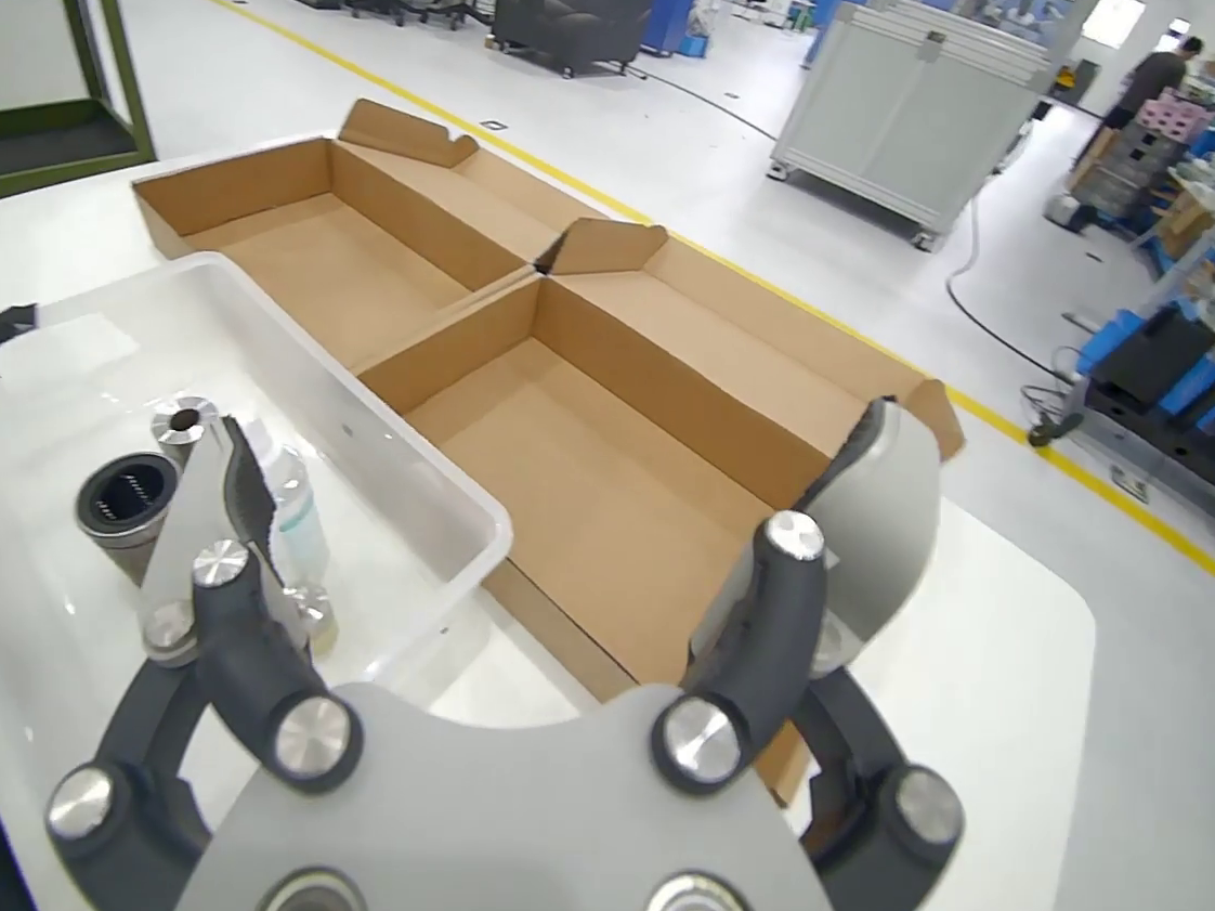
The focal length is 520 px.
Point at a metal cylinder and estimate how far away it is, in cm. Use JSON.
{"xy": [121, 505], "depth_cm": 27.9}
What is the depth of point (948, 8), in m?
1.870
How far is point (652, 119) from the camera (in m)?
2.712
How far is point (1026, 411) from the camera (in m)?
1.508
